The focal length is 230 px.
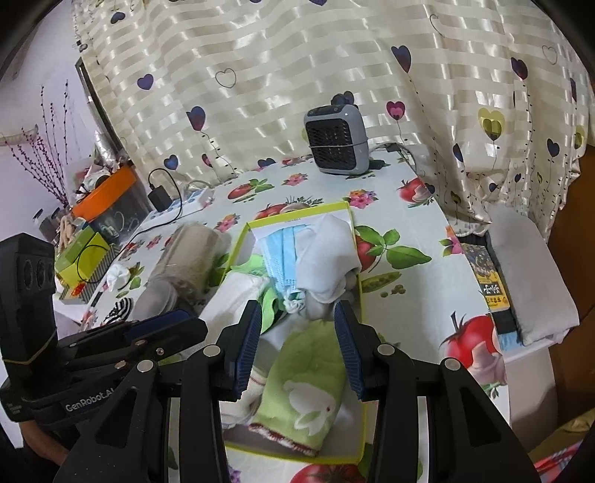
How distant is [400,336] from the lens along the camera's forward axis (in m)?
0.175

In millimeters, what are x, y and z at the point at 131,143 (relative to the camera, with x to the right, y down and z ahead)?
(-524, -336, 528)

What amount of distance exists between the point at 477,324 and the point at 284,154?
0.545 metres

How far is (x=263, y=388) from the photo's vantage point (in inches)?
5.78

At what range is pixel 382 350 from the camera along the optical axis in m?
0.076

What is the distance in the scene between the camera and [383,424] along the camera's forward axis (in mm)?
44

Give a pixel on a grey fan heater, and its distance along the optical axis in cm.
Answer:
(337,139), 35.9 cm

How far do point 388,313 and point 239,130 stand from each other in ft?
1.688

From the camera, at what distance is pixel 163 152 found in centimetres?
54.4

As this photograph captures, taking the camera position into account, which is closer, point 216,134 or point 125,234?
point 216,134

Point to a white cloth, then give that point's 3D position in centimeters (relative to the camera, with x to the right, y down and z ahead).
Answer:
(238, 294), at (-5.3, 4.1, 20.4)

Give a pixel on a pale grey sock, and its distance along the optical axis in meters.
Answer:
(327, 256), 0.187 meters

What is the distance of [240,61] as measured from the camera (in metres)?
0.374

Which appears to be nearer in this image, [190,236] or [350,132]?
[190,236]

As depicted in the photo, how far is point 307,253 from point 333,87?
16.72 inches

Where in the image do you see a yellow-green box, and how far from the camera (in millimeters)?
(361, 297), 182 millimeters

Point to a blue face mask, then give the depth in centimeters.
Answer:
(281, 256), 23.6 centimeters

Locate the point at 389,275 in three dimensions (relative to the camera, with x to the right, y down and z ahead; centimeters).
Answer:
(9.8, 2.7, 22.5)

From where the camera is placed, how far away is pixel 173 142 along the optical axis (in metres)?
0.523

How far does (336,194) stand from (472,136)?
1.126 ft

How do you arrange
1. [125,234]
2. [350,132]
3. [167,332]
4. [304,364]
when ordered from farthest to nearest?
[125,234], [350,132], [304,364], [167,332]

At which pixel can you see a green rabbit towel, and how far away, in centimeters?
(309, 383), 14.2 centimeters

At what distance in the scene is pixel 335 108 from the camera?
1.071 feet
